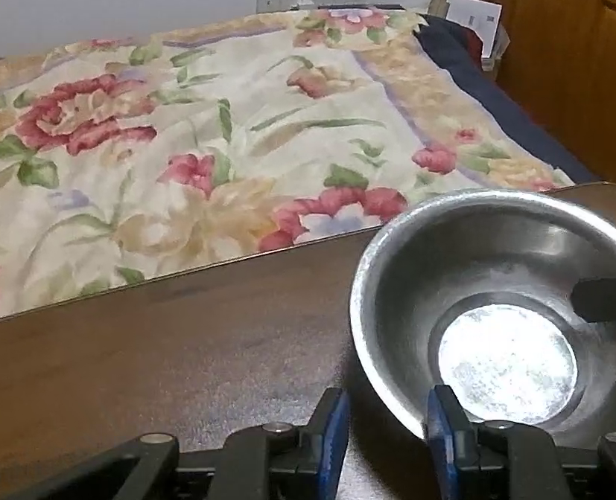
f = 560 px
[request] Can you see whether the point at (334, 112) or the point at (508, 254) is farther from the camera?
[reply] the point at (334, 112)
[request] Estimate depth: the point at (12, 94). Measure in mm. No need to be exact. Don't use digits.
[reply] nine hundred seventy-three millimetres
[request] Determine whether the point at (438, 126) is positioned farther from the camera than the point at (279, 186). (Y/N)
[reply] Y
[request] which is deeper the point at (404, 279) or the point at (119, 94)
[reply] the point at (119, 94)
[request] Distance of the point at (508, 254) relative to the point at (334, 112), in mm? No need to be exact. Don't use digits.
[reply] seven hundred forty-four millimetres
